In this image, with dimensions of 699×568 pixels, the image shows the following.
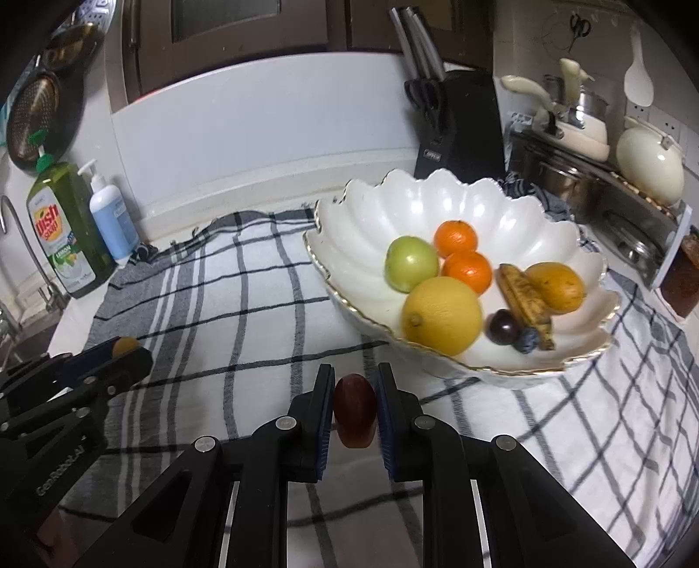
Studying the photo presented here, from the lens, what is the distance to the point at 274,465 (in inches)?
2.18

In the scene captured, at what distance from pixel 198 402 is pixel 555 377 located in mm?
290

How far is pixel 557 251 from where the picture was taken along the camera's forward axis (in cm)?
23.5

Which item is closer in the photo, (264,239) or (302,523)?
(302,523)

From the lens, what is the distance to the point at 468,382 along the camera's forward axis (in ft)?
0.592

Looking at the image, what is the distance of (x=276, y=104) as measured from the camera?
1.068 feet

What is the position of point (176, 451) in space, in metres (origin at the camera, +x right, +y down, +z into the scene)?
(-0.129, 0.110, 0.142)

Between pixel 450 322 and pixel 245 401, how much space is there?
150mm

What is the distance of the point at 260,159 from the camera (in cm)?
38.1

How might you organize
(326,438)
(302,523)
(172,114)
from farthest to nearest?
(172,114) → (302,523) → (326,438)

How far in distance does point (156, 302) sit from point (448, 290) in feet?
1.008

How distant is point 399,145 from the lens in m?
0.437

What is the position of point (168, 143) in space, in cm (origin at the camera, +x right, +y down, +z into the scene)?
(-29.2, -24.9, 29.8)

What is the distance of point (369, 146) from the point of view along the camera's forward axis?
1.394 ft

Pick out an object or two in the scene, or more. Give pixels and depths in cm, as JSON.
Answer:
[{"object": "small dark-red fruit", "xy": [355, 409], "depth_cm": 10.1}, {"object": "white scalloped gold-rimmed bowl", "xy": [363, 210], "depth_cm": 28.4}, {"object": "grey-and-white checked cloth", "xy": [262, 284], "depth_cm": 26.9}]

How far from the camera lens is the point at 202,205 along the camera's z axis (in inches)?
14.90

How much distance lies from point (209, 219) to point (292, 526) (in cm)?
44.2

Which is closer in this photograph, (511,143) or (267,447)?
(267,447)
